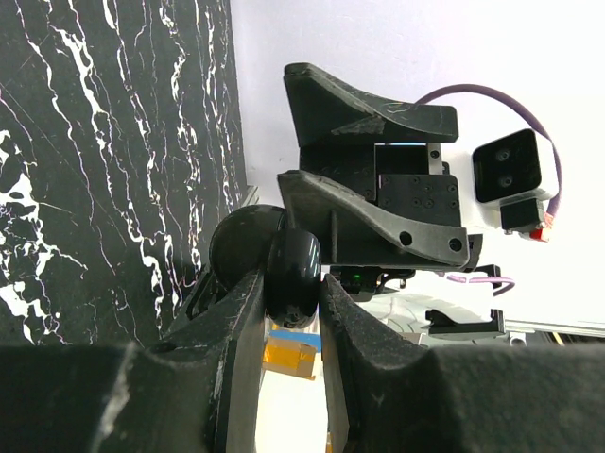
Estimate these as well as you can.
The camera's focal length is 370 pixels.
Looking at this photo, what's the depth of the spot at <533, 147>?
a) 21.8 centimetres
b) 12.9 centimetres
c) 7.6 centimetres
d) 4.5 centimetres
a

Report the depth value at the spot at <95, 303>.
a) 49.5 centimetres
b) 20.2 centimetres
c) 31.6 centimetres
c

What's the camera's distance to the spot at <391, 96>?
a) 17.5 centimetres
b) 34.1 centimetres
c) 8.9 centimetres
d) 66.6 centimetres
d

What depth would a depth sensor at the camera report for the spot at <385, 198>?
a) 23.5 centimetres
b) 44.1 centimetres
a

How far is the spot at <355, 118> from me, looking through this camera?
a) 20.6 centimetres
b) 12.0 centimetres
a

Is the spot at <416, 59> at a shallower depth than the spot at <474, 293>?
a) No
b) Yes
a

